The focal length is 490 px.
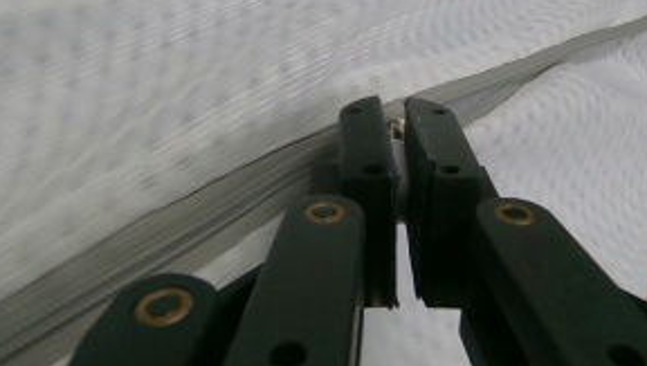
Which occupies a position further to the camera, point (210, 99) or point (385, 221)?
point (210, 99)

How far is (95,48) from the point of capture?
114 mm

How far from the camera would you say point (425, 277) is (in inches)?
3.42

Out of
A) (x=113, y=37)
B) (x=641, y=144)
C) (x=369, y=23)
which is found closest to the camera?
(x=113, y=37)

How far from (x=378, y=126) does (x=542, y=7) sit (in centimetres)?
14.1

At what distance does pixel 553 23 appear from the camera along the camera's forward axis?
0.644 feet

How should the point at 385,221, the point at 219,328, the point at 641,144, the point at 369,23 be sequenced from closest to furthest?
the point at 219,328, the point at 385,221, the point at 369,23, the point at 641,144

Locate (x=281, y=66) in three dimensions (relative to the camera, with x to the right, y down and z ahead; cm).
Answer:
(-1.1, -3.3, 13.7)

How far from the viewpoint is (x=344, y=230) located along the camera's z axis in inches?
2.87

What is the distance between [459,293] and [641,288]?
146 millimetres

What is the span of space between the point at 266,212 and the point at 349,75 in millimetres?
58

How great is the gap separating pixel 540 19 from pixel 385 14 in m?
0.079

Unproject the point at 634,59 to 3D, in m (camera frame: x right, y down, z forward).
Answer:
(0.143, -0.057, 0.210)

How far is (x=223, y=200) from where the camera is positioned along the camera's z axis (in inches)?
4.17

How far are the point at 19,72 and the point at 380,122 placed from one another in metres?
0.077

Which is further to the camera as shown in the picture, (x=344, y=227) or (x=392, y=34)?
(x=392, y=34)

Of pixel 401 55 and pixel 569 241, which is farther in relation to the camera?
pixel 401 55

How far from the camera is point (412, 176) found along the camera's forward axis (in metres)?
0.096

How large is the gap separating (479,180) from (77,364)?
6.1 cm

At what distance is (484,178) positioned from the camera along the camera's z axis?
0.085 meters

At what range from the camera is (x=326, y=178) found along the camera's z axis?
94mm

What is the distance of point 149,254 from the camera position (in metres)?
0.099

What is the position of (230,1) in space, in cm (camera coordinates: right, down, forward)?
(-2.6, -5.1, 13.5)
